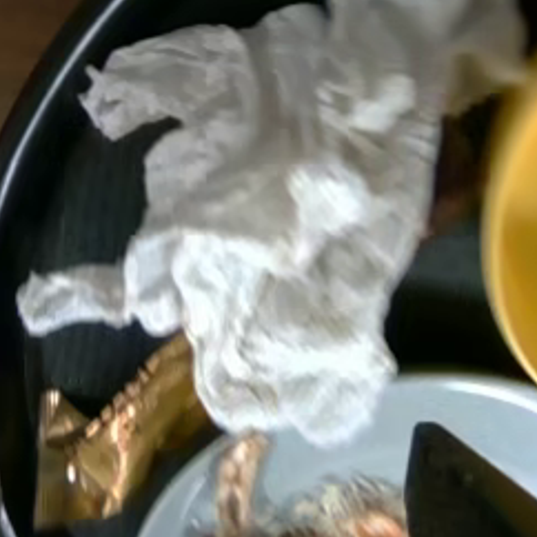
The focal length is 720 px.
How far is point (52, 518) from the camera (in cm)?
24.1
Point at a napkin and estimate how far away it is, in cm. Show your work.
Pixel: (311, 96)
Endpoints: (138, 43), (431, 171)
Size in pixels = sqrt((431 - 138)**2 + (171 - 43)**2) = 320 px
True size ~ 7.9 cm
Depth = focal length * true size / size in pixels = 720 * 7.9 / 320 = 17.8 cm
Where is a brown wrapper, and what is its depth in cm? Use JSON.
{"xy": [96, 453], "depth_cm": 22.3}
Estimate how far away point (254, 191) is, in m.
0.162
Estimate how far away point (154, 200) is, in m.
0.174
